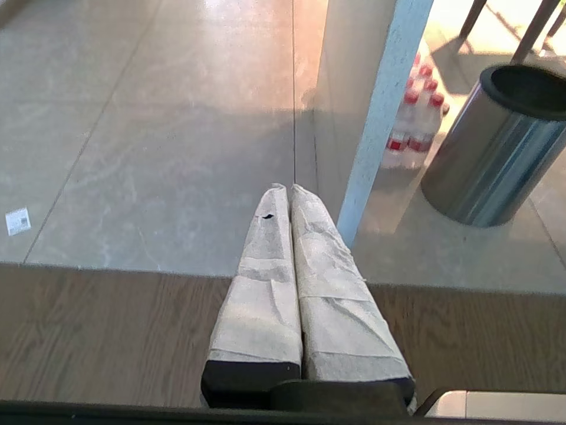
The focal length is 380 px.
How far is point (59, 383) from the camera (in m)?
0.73
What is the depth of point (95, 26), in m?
1.66
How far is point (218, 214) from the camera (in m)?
0.99
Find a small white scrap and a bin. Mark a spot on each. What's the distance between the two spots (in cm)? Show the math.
Small white scrap: pixel (16, 217), depth ~ 97.9 cm
Bin: pixel (485, 149), depth ~ 82.5 cm
Offset in the image plane ~ 111.9 cm
Depth offset = 97.9 - 82.5 = 15.4 cm
Distance = sqrt(offset in the image plane**2 + depth offset**2) = sqrt(111.9**2 + 15.4**2) = 113.0 cm
